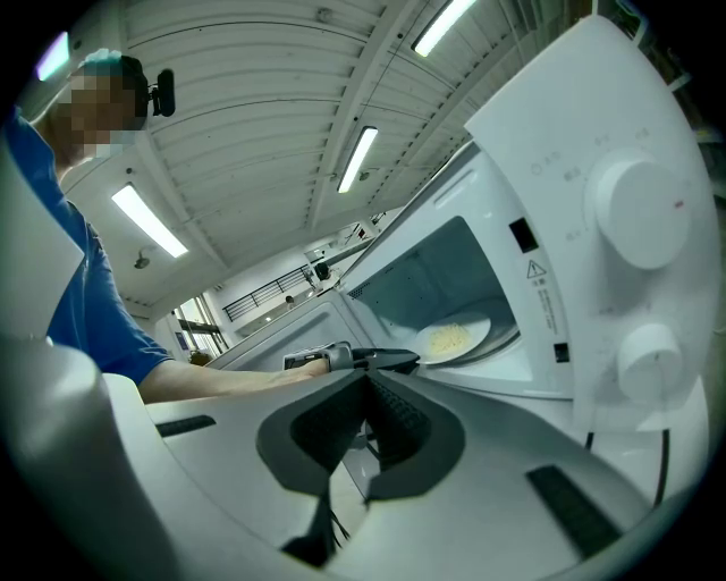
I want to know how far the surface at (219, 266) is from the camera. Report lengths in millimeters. Around 2446 mm
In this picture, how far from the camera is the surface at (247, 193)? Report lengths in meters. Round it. Around 1.79 m
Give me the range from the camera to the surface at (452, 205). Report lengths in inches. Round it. Around 4 in
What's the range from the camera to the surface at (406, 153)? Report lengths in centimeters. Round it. Around 275 cm
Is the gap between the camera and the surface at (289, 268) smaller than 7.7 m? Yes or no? Yes
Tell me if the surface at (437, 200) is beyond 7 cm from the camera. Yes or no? Yes
